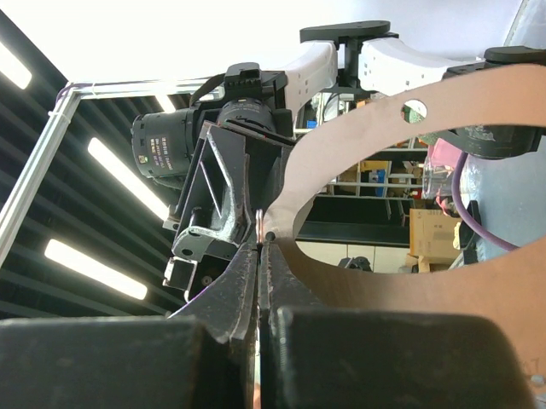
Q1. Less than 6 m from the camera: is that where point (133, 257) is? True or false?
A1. True.

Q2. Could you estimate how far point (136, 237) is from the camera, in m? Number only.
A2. 3.11

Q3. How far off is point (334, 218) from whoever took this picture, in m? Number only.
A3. 4.49

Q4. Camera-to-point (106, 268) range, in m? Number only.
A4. 2.68

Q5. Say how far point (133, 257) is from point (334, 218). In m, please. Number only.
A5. 2.41

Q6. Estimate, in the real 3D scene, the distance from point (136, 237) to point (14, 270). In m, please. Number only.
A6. 1.13

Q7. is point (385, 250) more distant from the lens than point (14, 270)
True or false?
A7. True.

